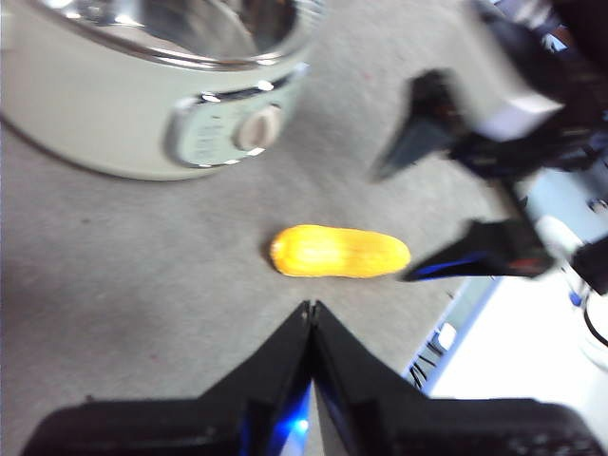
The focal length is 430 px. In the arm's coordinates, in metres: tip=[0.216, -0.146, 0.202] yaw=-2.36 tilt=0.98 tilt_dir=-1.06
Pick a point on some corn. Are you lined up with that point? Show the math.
Corn: at (305, 251)
Where the gripper would land if lowered vertically: (202, 420)
Error right in the image ≈ 0.062 m
Error up in the image ≈ 0.125 m
Image right, in the arm's axes = (cos(yaw), sin(yaw)) = (cos(-2.36), sin(-2.36)) = (-0.710, -0.704)
Image up, in the arm's axes = (-sin(yaw), cos(yaw)) = (0.704, -0.710)
Move = error right * image right + error up * image up = 0.062 * (-0.710, -0.704) + 0.125 * (0.704, -0.710) = (0.044, -0.132) m
Target = tip + move = (0.216, -0.146) + (0.044, -0.132) = (0.260, -0.278) m
Distance to move = sqrt(0.044^2 + (-0.132)^2) = 0.139 m
Lined up (within 0.02 m)? 0.139 >= 0.02, so no
